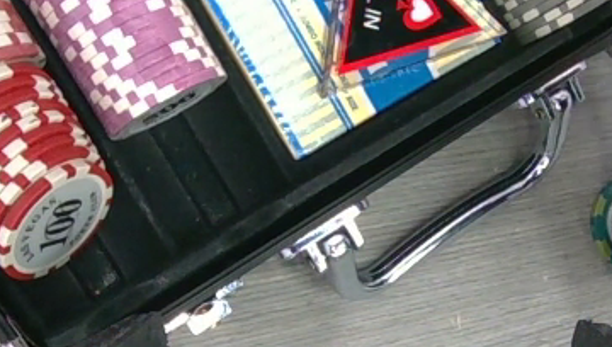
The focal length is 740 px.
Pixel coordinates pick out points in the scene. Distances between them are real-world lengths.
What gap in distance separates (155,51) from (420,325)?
139 millimetres

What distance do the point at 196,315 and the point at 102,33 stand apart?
0.084m

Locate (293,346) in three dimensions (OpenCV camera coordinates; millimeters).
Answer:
(-4, 62, 260)

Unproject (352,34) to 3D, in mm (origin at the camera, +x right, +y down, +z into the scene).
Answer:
(16, -45, 244)

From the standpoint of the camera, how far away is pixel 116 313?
21.1cm

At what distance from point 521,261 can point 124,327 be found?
0.195 meters

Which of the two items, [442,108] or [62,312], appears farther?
[442,108]

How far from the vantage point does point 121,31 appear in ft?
0.698

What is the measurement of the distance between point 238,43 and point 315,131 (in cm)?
3.7

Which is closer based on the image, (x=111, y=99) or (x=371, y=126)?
(x=111, y=99)

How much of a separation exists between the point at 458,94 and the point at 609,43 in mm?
77

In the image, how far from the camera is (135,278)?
22.9 centimetres

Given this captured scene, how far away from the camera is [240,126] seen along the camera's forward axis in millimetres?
244

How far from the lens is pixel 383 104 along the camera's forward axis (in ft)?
0.825

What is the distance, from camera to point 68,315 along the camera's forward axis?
21.7 centimetres

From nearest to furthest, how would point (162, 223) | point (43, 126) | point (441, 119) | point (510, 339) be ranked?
1. point (43, 126)
2. point (162, 223)
3. point (441, 119)
4. point (510, 339)

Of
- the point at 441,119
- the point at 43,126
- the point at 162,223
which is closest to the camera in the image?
the point at 43,126

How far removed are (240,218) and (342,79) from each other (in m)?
0.057

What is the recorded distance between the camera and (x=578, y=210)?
300 mm

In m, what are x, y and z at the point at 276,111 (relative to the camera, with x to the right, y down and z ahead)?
(-0.009, -0.019, 0.240)

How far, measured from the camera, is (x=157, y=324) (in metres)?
0.148

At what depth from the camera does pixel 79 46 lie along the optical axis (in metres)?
0.215

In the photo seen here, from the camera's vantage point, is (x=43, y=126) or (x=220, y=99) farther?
(x=220, y=99)
